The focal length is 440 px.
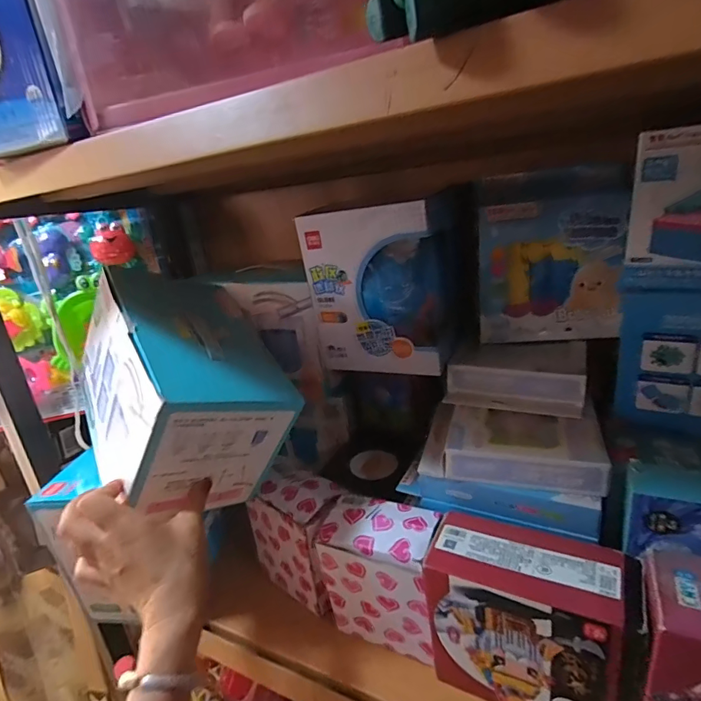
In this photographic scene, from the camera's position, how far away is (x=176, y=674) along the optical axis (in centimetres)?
29.5

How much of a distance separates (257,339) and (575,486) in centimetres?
34.6

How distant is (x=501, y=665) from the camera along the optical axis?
360mm

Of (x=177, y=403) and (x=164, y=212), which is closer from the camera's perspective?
(x=177, y=403)

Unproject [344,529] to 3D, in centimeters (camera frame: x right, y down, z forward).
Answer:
(-0.6, 17.2, 42.0)

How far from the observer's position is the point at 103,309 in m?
0.500

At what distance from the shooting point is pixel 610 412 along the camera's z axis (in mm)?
425

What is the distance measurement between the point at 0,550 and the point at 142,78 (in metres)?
0.865

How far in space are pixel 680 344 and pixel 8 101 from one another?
0.564m

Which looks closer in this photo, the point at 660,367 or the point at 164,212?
the point at 660,367

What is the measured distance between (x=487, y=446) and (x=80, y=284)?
54.9cm

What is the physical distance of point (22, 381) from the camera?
1.673ft

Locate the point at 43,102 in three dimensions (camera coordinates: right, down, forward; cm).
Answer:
(-21.4, -17.3, 31.0)

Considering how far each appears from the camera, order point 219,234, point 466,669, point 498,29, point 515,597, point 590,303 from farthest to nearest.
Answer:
point 219,234, point 590,303, point 466,669, point 515,597, point 498,29

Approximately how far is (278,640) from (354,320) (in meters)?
0.355

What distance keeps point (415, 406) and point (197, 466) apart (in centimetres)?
26.9

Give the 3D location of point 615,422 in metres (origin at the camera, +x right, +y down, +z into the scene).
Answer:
(0.251, 0.068, 0.421)

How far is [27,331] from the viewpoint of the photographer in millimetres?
596

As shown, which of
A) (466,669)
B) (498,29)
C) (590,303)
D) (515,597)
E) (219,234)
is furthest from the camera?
(219,234)

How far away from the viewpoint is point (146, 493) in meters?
0.387

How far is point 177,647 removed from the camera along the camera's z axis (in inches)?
12.01

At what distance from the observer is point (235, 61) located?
31.1 cm

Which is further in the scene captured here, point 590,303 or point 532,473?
point 590,303
